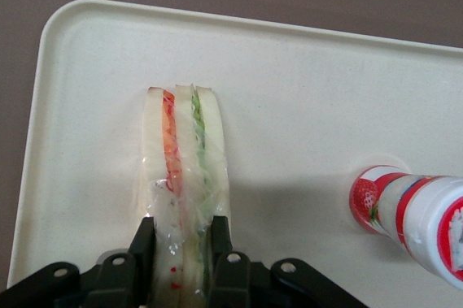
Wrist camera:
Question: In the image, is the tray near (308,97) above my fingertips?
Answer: yes

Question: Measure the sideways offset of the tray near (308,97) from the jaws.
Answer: 8.9 centimeters right

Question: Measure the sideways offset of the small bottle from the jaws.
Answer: 12.1 centimeters right

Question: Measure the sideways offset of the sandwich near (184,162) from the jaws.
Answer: 0.2 centimeters right

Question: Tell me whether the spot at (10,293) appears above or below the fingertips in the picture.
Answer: below

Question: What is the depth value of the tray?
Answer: ~23.2 centimeters

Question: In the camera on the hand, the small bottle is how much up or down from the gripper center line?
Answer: 0.1 centimeters up

